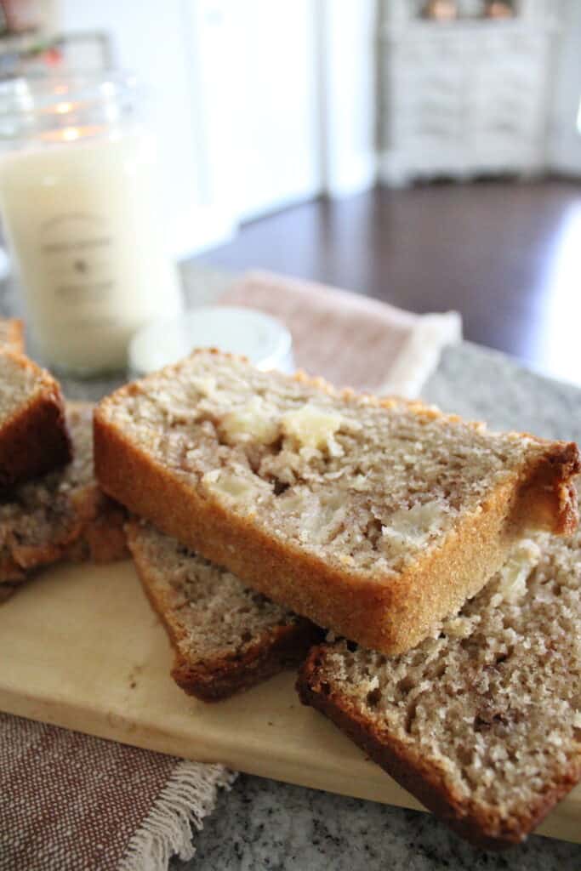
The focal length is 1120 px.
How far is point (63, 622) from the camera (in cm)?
52.2
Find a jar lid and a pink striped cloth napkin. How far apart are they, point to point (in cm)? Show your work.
Jar lid: at (213, 333), depth ≈ 71.9 cm
Pink striped cloth napkin: at (350, 333), depth ≈ 77.4 cm
Gap in the image plane ≈ 9.1 cm
Depth gap = 77.4 − 71.9 = 5.5 cm
Distance = √(gap in the image plane² + depth gap²) = √(9.1² + 5.5²) = 10.6 cm
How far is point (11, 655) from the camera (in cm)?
50.8
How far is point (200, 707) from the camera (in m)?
0.477
